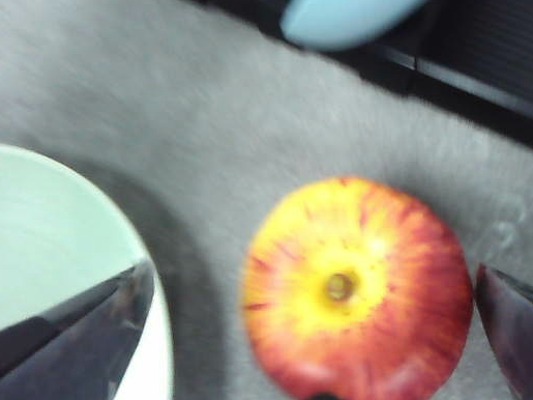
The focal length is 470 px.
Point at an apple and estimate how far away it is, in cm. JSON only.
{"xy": [360, 291], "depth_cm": 12.3}
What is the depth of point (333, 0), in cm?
11.6
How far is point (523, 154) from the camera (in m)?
0.200
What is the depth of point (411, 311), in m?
0.119
